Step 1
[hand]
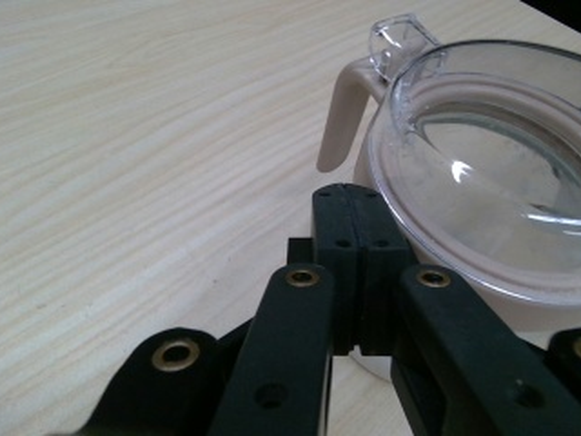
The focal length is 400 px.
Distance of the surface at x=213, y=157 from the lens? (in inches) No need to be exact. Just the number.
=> 9
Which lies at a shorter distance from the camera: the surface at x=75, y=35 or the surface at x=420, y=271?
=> surface at x=420, y=271
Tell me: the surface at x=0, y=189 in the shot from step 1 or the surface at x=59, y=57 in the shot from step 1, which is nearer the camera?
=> surface at x=0, y=189 in the shot from step 1
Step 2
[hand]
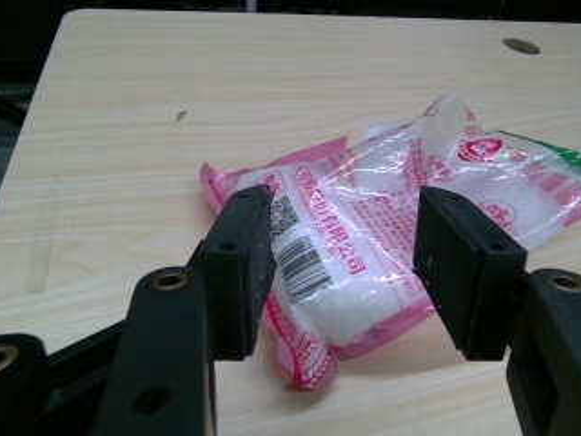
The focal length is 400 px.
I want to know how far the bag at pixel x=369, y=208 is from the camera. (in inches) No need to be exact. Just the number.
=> 8
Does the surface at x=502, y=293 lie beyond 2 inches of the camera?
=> Yes.
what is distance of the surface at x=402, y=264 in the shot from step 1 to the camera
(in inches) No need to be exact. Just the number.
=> 3
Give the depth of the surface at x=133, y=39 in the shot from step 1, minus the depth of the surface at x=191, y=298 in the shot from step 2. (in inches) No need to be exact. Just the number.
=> 8
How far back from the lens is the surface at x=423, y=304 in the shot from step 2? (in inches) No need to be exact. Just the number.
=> 7
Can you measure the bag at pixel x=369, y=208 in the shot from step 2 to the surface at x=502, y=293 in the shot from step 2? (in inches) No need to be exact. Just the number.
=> 5
